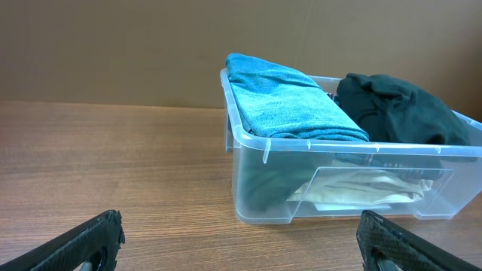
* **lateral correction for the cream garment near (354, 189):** 14.6 centimeters right
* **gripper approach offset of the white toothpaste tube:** White toothpaste tube not visible
